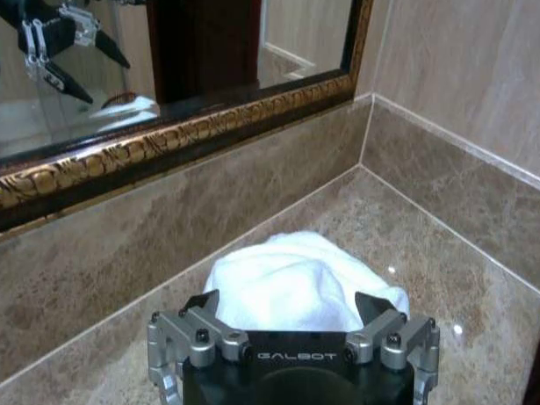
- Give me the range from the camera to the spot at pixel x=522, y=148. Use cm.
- About 43.0 cm.
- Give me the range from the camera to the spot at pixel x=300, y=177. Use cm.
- About 51.1 cm.
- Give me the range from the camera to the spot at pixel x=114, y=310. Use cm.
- About 35.4 cm.
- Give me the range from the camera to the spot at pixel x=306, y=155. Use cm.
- About 49.8 cm.
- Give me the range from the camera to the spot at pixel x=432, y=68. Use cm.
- About 49.8 cm.
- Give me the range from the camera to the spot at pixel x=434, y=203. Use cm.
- About 53.3 cm.
